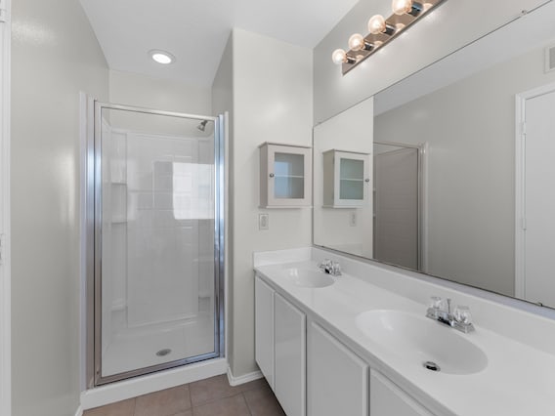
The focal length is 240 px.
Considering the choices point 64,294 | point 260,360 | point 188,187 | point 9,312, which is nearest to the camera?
point 9,312

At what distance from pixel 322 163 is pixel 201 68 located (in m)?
1.47

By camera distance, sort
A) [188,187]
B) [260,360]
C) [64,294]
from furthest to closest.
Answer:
[188,187]
[260,360]
[64,294]

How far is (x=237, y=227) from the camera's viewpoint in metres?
1.69

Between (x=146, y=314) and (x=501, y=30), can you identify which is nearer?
(x=501, y=30)

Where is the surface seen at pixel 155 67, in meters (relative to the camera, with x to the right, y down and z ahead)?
(-1.13, -1.31, 2.24)

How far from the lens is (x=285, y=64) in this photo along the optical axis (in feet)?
6.03

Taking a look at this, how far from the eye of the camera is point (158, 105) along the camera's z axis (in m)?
2.42

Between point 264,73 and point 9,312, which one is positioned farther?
point 264,73

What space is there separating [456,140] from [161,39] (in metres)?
2.08

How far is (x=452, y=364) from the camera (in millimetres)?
847

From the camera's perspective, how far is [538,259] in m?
0.82

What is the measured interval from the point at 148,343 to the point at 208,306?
55 cm

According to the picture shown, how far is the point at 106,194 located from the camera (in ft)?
5.85

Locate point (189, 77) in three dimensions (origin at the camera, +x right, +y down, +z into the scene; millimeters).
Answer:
(-884, -1304, 2407)

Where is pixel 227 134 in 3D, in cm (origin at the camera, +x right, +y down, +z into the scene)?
(-38, -55, 179)

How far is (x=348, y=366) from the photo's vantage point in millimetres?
833

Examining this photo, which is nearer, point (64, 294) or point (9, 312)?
point (9, 312)

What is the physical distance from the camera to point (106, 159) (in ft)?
5.78

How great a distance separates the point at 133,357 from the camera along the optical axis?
5.83ft

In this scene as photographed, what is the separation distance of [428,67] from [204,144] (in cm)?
163

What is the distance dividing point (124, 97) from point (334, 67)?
1971mm

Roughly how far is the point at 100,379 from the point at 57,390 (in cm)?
43
